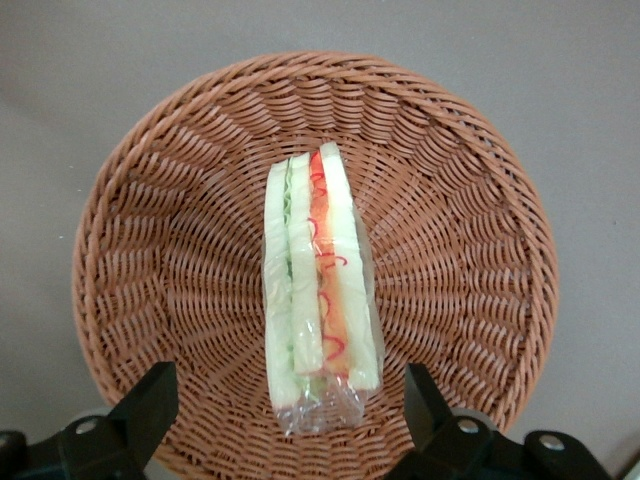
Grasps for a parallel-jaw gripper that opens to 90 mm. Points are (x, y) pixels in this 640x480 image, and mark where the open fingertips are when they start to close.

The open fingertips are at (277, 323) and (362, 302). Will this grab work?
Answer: No

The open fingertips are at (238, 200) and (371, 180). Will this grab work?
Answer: No

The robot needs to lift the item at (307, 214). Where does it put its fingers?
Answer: [[247, 334], [394, 290]]

